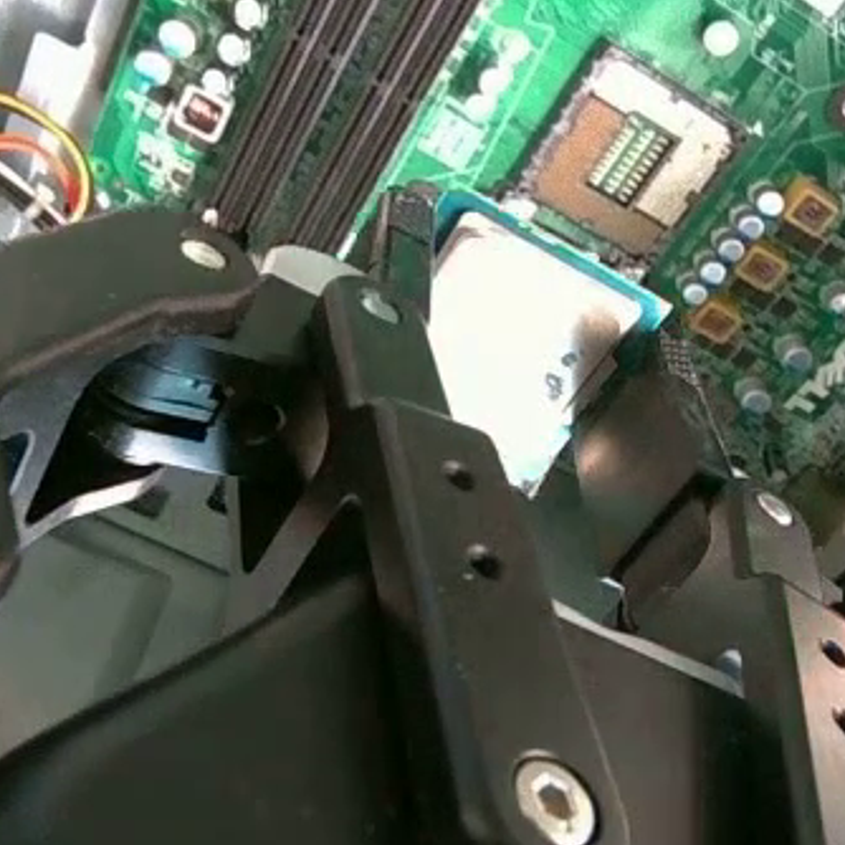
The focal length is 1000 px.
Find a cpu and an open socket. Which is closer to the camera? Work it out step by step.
Cpu: pixel (522, 330), depth ≈ 14.9 cm
Open socket: pixel (638, 150), depth ≈ 24.3 cm
Comparison: 14.9 < 24.3
Answer: cpu
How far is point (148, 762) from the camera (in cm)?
6.1
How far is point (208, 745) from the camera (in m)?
0.064
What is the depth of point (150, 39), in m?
0.233
